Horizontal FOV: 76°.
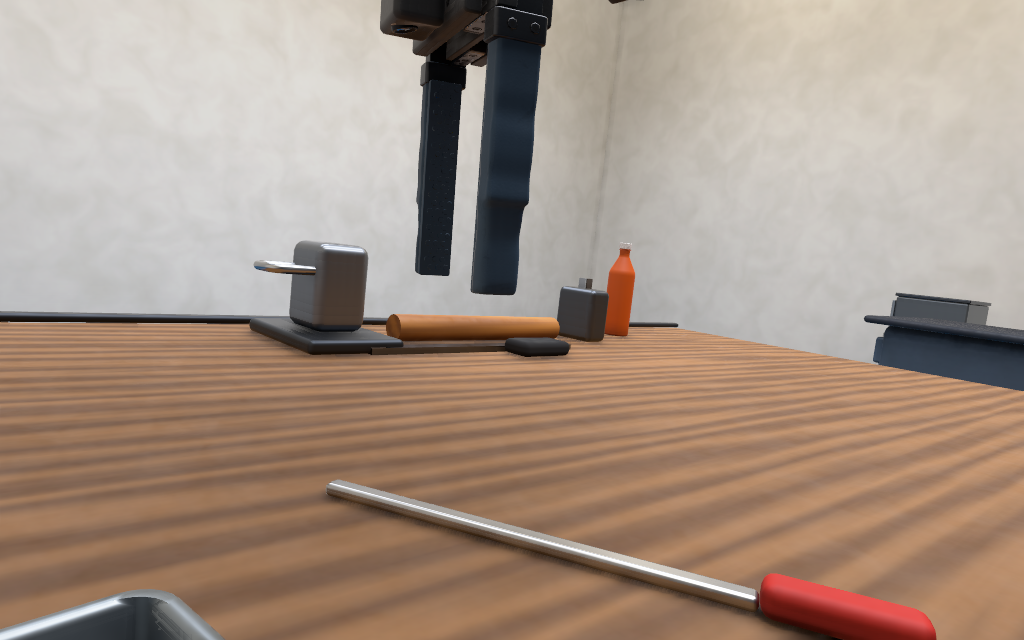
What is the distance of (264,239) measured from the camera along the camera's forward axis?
21.613ft

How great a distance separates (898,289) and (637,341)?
6374 millimetres

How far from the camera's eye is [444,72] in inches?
13.35

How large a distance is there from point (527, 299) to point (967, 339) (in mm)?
5763

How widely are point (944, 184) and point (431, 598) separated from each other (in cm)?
779.8

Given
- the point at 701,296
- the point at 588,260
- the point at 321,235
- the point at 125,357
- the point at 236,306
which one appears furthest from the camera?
the point at 588,260

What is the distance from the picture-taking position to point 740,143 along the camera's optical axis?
27.036ft

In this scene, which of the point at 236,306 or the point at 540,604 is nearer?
the point at 540,604

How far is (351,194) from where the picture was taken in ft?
23.471

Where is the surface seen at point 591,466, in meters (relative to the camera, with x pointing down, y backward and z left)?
(0.142, -0.637, -0.077)

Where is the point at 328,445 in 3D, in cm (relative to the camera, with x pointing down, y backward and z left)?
(11.7, -61.3, 17.2)

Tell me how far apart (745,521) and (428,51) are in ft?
1.425

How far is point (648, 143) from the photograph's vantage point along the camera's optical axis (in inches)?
364.64

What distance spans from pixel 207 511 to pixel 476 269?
0.998 ft

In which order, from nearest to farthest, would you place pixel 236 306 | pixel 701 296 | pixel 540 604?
pixel 540 604 → pixel 236 306 → pixel 701 296

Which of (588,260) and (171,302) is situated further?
(588,260)

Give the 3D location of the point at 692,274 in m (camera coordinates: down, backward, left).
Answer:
(-0.605, -8.719, -2.400)

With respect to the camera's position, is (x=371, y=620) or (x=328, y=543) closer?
(x=371, y=620)

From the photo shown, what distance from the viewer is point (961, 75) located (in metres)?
6.522

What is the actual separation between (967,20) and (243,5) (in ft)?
23.056

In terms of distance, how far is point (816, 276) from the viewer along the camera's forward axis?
24.718 feet

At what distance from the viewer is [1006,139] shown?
624.9cm

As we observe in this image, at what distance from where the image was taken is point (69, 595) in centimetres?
33.3
